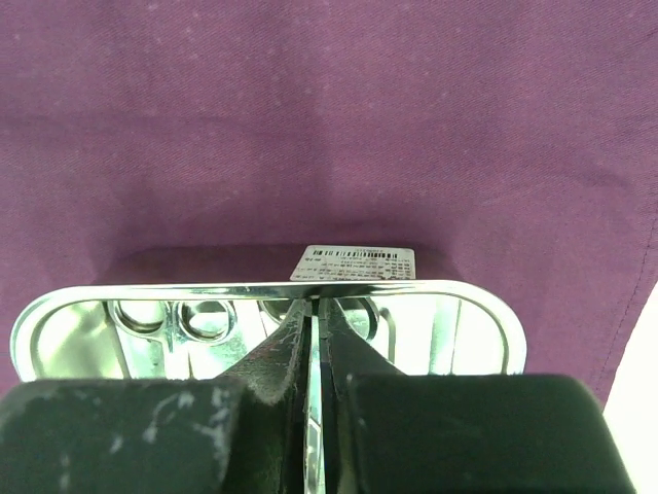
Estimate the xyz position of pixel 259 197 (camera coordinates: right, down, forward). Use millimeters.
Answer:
(-25, -20, 148)

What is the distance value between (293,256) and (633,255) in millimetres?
132

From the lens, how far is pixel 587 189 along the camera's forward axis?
14.6 centimetres

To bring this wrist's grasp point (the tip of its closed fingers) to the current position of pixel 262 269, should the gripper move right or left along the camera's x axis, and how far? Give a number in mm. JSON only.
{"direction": "left", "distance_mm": 18}

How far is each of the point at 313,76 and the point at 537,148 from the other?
82 mm

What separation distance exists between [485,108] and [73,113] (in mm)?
141

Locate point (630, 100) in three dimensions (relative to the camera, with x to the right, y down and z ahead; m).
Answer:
(0.102, -0.050, 0.134)

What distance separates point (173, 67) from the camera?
0.13m

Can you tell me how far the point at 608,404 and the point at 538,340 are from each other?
63 mm

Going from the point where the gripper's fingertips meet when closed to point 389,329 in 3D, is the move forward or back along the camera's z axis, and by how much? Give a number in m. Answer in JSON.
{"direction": "forward", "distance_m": 0.022}

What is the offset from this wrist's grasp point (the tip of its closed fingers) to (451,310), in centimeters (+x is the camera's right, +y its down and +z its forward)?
(5.5, 0.5, 1.8)

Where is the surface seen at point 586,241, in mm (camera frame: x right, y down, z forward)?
(99, -4, 154)

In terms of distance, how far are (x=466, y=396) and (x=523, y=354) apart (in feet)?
0.35

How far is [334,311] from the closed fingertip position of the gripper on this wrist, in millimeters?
23

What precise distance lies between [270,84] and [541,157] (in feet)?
0.32

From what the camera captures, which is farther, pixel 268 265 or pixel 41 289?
pixel 41 289

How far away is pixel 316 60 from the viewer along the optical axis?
0.13m

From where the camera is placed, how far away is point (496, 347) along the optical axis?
130 millimetres

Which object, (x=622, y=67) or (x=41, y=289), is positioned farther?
(x=41, y=289)

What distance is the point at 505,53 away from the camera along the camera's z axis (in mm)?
129

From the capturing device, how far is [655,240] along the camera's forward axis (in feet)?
0.50

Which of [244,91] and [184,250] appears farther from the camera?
[184,250]

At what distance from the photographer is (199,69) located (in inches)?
5.16

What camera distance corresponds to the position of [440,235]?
15.4 cm

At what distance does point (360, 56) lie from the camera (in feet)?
0.42
